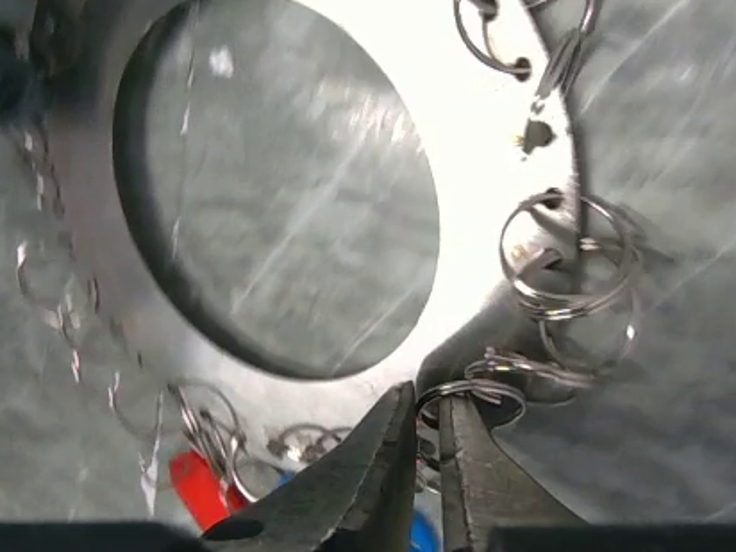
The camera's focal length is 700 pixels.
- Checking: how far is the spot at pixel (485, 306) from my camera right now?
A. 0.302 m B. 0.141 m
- B
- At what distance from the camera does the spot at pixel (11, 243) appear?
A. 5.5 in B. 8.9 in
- B
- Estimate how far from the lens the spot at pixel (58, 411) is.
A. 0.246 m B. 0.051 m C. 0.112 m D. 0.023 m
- A
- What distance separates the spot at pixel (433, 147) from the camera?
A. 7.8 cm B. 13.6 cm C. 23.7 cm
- B
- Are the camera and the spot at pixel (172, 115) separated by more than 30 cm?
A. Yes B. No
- B
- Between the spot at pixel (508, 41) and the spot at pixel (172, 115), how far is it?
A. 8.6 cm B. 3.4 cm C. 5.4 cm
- A
